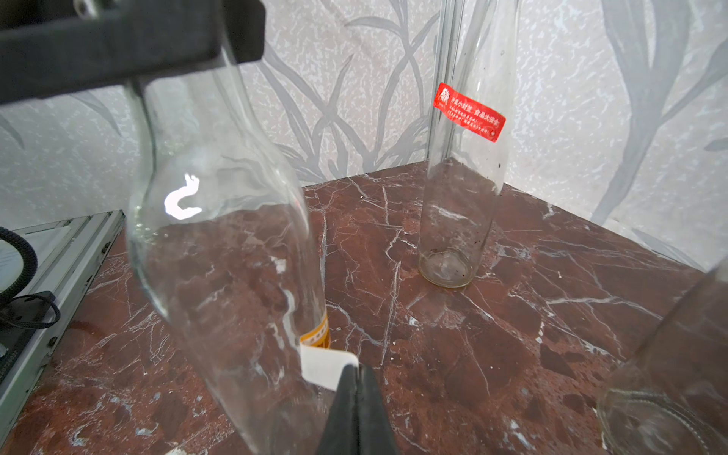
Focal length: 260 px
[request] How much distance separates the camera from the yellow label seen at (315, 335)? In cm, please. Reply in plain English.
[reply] About 10.0 centimeters.
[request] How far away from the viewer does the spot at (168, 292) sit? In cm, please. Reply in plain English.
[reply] The spot at (168, 292) sits about 7.5 centimeters away.
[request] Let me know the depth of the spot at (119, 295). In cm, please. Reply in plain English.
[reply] About 31.5 centimeters.
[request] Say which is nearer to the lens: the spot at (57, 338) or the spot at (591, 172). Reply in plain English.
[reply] It looks like the spot at (57, 338) is nearer.
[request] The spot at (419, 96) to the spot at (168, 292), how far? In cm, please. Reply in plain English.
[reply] Approximately 68.6 centimeters.
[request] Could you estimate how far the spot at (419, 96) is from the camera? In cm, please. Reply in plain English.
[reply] The spot at (419, 96) sits about 63.9 centimeters away.
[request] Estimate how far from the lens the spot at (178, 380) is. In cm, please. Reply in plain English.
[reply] That's 23.0 centimeters.
